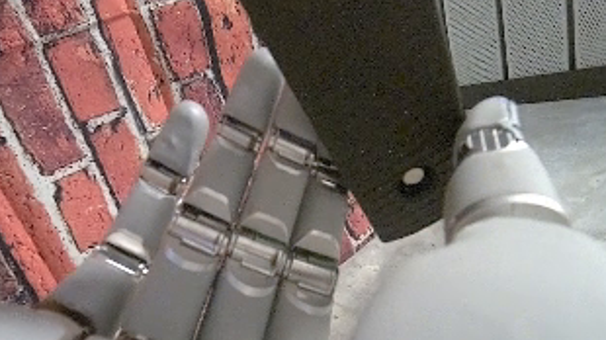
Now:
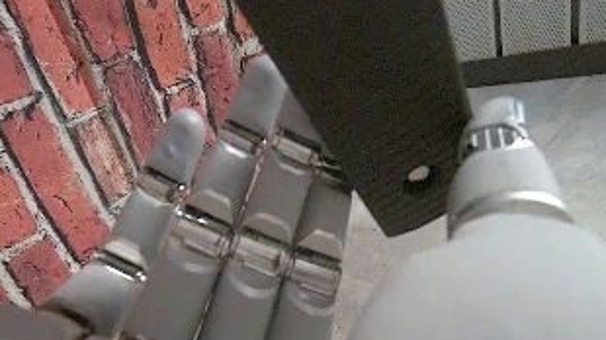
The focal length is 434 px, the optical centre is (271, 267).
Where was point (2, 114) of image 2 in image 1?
[93, 127]
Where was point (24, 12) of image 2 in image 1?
[115, 36]
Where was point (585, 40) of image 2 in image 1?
out of view
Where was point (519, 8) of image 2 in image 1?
[596, 20]
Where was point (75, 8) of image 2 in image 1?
[159, 31]
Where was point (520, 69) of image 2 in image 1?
[597, 82]
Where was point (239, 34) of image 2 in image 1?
hidden
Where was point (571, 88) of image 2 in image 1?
out of view
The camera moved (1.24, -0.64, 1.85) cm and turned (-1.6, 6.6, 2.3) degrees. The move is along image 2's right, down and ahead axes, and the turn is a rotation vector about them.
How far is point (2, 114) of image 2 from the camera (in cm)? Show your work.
In image 1: (93, 127)
Lens distortion: small, but non-square pixels can throw off triangulation
Depth by eye ~ 48.5 cm
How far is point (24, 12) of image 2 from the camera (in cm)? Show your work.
In image 1: (115, 36)
Lens distortion: small, but non-square pixels can throw off triangulation
Depth by eye ~ 48.1 cm
